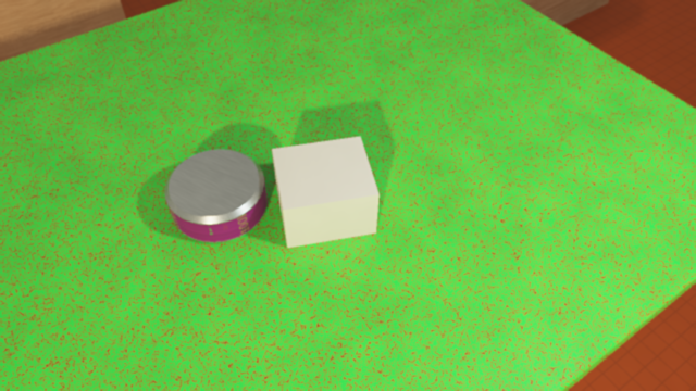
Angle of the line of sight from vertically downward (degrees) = 40°
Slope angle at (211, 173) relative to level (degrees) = 0°
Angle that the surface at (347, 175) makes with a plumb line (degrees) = 90°
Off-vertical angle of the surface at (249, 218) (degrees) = 0°
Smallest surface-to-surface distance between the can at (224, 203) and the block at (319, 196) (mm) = 10 mm
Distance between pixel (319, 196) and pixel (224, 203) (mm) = 81 mm
